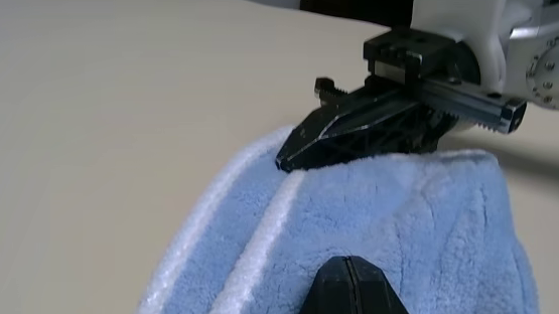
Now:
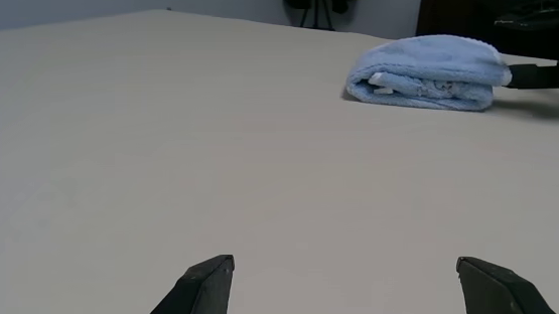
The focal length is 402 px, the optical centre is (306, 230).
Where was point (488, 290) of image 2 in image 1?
on the gripper
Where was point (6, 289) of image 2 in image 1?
out of view
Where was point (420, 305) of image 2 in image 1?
out of view
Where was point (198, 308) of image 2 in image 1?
on the gripper
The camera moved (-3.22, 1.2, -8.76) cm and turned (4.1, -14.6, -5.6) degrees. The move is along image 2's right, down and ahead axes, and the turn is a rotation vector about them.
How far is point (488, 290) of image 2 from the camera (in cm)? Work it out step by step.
Match in image 1: it moves with the camera, so can't triangulate
Depth ≈ 9.8 cm
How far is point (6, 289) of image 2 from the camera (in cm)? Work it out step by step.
Match in image 1: out of view, so can't triangulate
Depth ≈ 21.6 cm
